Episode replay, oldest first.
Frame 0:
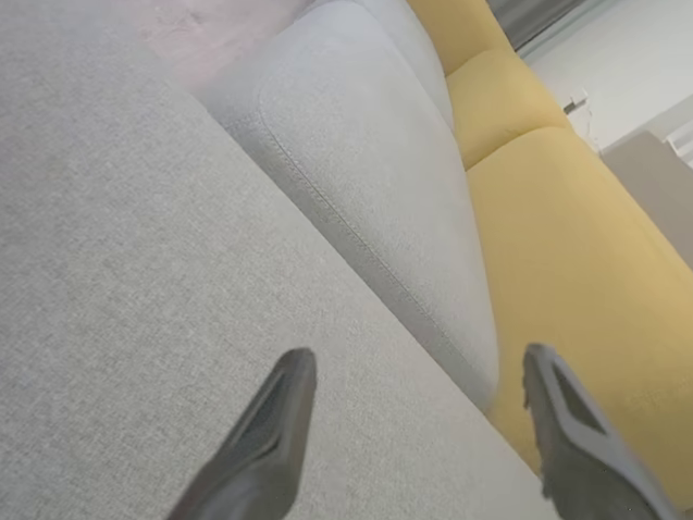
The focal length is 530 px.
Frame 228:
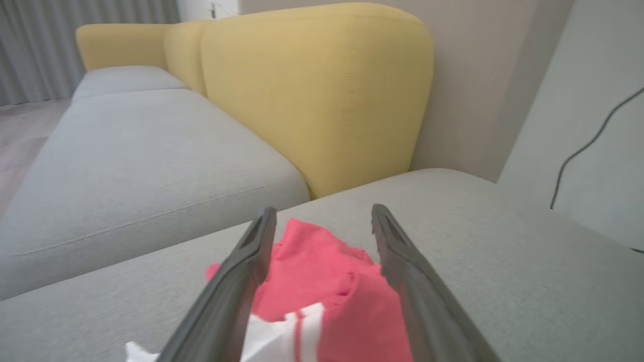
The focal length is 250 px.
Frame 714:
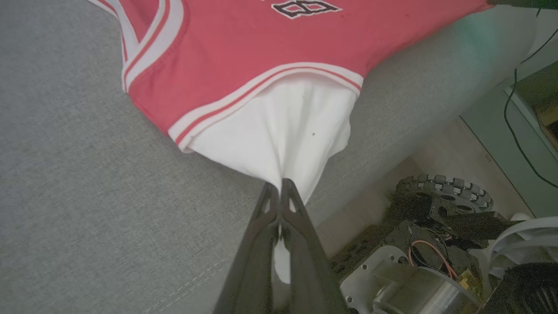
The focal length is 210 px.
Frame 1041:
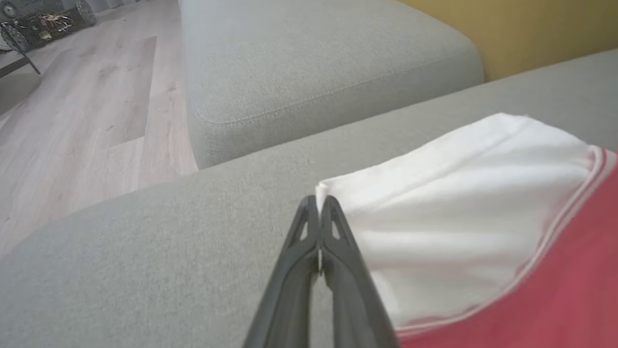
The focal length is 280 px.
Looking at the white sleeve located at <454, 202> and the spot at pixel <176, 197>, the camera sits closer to the white sleeve located at <454, 202>.
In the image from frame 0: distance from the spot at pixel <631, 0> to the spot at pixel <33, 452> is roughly 3.324 m
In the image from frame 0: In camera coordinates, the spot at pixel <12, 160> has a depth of 0.246 m.
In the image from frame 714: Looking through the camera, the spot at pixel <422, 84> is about 0.253 m away.
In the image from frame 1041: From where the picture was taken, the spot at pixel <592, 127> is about 0.245 m away.
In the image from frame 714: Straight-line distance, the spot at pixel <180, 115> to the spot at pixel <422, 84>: 0.273 m.
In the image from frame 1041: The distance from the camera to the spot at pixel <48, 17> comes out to 2.135 m.
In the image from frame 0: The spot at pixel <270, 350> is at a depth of 0.301 m.
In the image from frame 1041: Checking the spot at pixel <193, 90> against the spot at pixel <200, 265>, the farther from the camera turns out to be the spot at pixel <193, 90>.
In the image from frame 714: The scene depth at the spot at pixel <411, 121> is 0.245 m.
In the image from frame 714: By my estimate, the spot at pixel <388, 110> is 0.233 m from the camera.
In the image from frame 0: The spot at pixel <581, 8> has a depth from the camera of 3.214 m.
